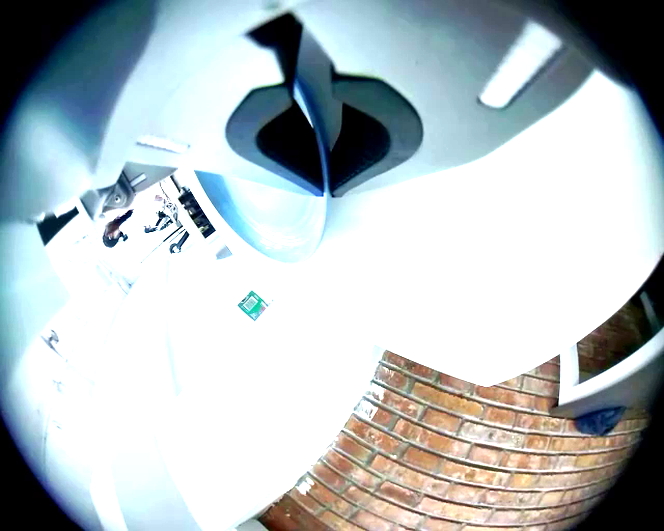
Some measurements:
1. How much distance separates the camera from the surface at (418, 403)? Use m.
0.329
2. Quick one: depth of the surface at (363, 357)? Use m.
0.315
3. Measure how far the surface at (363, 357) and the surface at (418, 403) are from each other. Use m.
0.265
